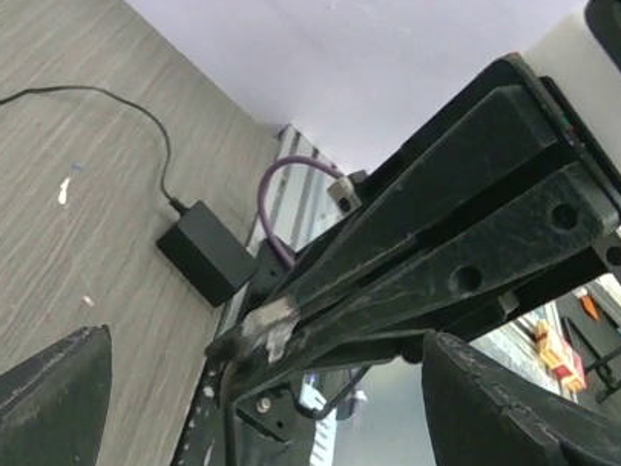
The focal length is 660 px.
[request] Range to the spot at pixel (580,34), in centimeters? A rough figure will do.
[reply] It's about 20 centimeters away.
[request] Identify the one closer to the camera: the spot at pixel (238,88) or the spot at pixel (454,226).
[reply] That would be the spot at pixel (454,226).
[request] Seen from the camera, which is farther off, the spot at pixel (584,338) or the spot at pixel (592,111)?
[reply] The spot at pixel (584,338) is further away.
[request] How distant is the spot at pixel (592,111) from the spot at pixel (6,3), in centimeters? A rough figure will do.
[reply] That's roughly 50 centimeters.
[request] i need the depth for the spot at pixel (617,111)
Report lengths in centimeters. A rough figure will do.
[reply] That's 19 centimeters.
[request] camera to the spot at pixel (6,3) distance pls
Report lengths in centimeters. A rough figure will do.
[reply] The depth is 54 centimeters.
